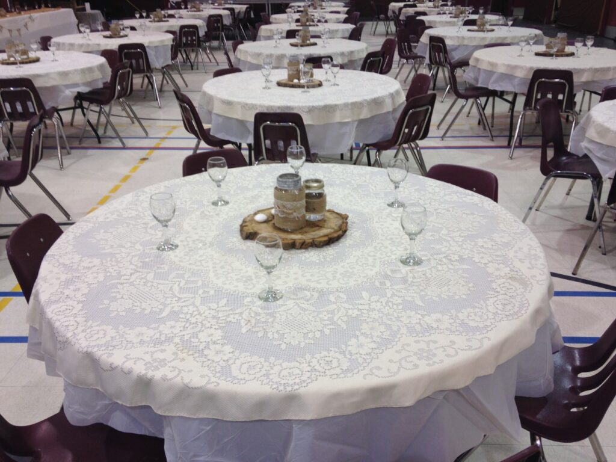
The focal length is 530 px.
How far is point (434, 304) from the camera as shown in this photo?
1.53m

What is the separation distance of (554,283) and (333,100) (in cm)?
200

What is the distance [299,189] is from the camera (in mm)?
1906

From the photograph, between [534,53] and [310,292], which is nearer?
[310,292]

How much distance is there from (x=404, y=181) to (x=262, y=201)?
0.68 metres

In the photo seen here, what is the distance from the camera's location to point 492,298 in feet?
5.10

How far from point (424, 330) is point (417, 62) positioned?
8.64m

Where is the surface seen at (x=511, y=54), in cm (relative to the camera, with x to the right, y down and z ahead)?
(225, -195, 587)

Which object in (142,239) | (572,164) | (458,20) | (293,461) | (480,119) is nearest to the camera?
(293,461)

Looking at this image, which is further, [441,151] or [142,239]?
[441,151]

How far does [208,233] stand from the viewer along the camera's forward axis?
2.00 metres

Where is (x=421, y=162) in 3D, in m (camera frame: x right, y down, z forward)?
(1.01, -0.61, 4.71)

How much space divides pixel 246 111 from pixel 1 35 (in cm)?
726

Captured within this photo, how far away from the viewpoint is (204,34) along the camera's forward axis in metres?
10.5

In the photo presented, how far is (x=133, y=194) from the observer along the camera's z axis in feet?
7.83

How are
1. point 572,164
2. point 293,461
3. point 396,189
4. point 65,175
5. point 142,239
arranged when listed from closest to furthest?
point 293,461, point 142,239, point 396,189, point 572,164, point 65,175

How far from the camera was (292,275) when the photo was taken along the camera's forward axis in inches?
66.6

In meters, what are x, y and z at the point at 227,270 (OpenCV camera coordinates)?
(-0.26, 0.13, 1.73)

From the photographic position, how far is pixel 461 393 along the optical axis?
1.38 metres

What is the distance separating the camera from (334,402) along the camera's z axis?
1.24 meters

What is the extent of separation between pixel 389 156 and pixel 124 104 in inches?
133

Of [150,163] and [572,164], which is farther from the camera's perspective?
[150,163]

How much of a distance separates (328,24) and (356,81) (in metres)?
4.95
